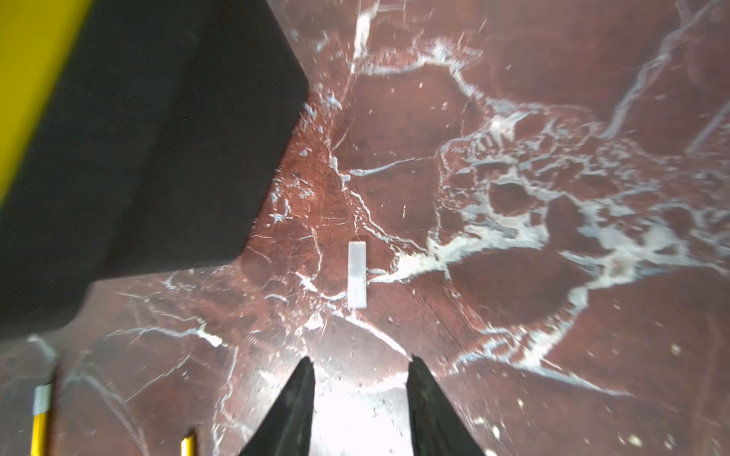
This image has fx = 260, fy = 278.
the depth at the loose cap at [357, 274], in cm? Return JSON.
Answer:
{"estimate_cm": 17.2}
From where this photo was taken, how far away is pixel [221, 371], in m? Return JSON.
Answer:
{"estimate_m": 0.188}
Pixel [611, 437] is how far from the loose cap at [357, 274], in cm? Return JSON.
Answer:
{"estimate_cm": 16.3}
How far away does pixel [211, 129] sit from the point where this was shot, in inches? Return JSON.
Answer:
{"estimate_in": 4.8}
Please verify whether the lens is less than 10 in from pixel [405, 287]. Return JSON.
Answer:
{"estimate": true}
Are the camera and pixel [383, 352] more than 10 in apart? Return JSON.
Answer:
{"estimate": false}
